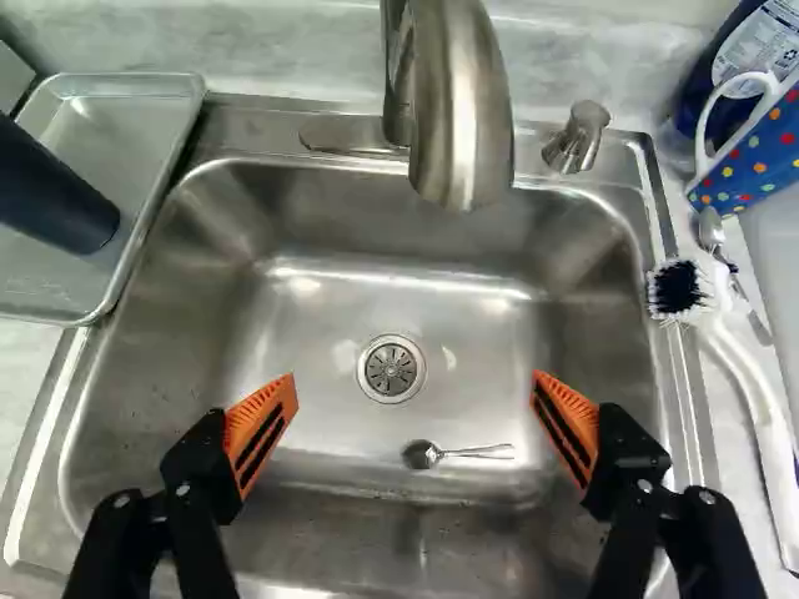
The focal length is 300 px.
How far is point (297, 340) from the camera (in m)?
0.494
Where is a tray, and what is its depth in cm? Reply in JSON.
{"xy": [117, 125], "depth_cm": 36.5}
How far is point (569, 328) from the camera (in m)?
0.421
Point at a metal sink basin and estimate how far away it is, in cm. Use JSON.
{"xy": [412, 315], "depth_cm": 51.1}
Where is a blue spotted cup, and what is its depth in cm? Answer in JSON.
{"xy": [722, 175], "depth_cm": 29.9}
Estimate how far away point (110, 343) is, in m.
0.286
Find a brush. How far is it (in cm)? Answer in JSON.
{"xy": [683, 293], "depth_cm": 26.8}
